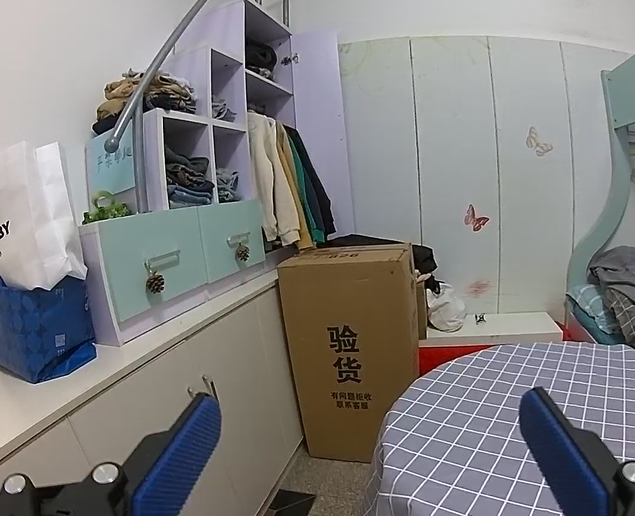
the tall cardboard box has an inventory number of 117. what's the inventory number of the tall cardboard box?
117
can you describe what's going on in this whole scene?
it's a bedroom with a lilac and mint storage unit on the left, holding folded and hanging clothes, with a couple of bags on the counter beside it. a tall cardboard box with chinese writing stands in the middle, next to what looks like a bed with a grey checkered cover. two blue gripper fingers poke in at the bottom, and the back wall has butterfly decorations on pale panels.
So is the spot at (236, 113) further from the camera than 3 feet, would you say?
yes
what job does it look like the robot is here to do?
maybe tidying up the bedroom
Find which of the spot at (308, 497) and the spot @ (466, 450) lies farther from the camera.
spot at (308, 497)
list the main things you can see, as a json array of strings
["cardboard box", "white paper bag", "blue bag", "folded clothes", "hanging clothes", "open shelves", "drawers with pinecone-like ornaments", "white cabinets", "checkered bedding", "butterfly decorations", "small green plant", "white plastic bag", "gripper fingers"]
